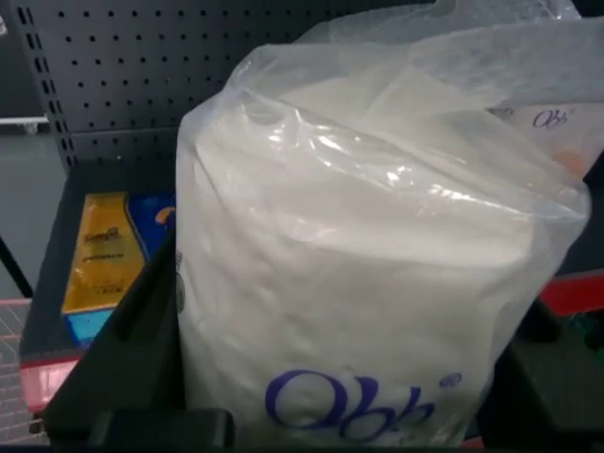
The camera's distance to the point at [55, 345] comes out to 31.2 centimetres.
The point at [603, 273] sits 44.3 centimetres from the camera.
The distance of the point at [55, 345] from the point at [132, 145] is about 30.0 centimetres.
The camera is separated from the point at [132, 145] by 53.5 centimetres.
